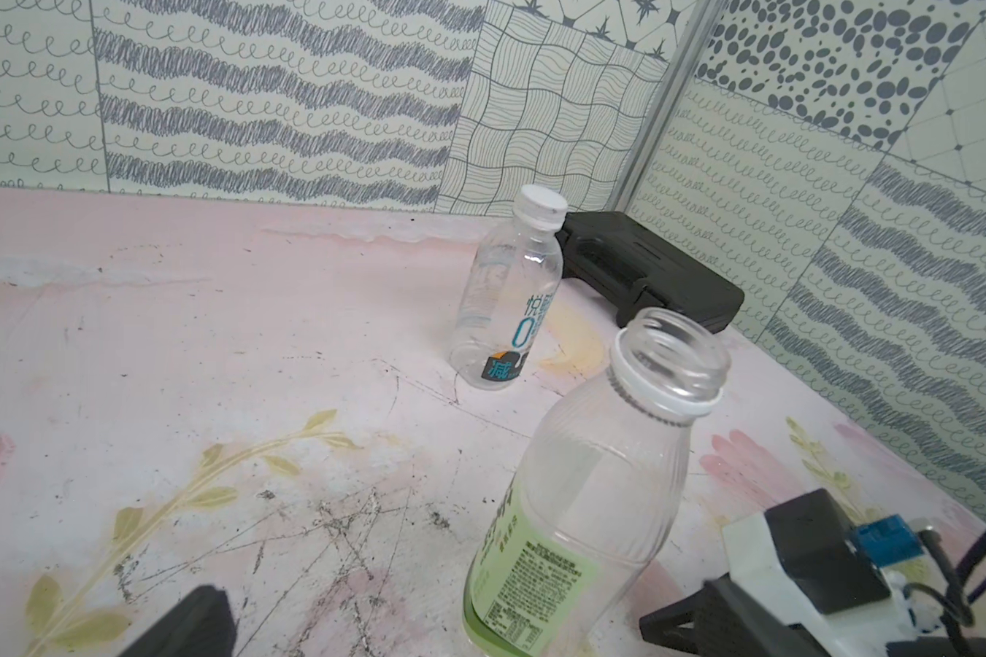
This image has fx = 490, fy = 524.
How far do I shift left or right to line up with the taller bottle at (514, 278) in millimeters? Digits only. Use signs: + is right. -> 40
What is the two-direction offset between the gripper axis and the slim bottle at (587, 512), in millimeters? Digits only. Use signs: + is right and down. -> 47, 54
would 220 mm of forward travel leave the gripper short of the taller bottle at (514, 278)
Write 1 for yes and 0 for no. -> 1
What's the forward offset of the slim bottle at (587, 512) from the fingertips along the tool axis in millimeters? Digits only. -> 76
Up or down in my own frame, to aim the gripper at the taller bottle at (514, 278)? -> down
